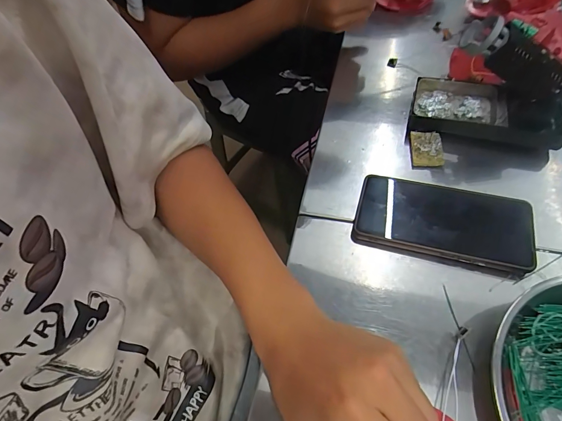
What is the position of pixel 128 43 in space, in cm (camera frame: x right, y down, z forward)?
(-11.2, -12.4, 25.3)

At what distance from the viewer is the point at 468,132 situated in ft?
1.262

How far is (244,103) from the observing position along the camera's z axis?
712 mm

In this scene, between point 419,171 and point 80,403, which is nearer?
point 80,403

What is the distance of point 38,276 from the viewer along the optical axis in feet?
0.617

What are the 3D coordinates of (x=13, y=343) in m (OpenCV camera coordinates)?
(-0.142, 0.071, 0.186)

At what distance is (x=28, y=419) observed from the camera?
0.226 m

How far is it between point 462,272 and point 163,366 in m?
0.299

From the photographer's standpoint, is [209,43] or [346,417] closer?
[346,417]

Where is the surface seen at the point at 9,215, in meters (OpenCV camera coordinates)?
(-0.134, 0.003, 0.173)

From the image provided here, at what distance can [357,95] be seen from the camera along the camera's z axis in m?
0.603

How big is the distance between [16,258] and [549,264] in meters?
0.408

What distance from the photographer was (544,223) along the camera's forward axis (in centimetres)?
32.6

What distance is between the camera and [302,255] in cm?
33.1

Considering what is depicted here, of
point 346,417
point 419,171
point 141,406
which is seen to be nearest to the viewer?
point 346,417

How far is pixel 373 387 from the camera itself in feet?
0.621

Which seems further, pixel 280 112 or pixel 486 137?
pixel 280 112

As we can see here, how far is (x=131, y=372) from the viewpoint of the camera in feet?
0.918

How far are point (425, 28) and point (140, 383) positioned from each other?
67.6 cm

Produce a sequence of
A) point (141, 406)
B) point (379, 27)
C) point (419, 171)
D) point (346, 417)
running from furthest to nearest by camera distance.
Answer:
point (379, 27)
point (419, 171)
point (141, 406)
point (346, 417)

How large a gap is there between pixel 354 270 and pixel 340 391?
0.467 ft

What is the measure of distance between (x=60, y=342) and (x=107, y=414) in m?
0.083

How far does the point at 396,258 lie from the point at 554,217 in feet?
0.573
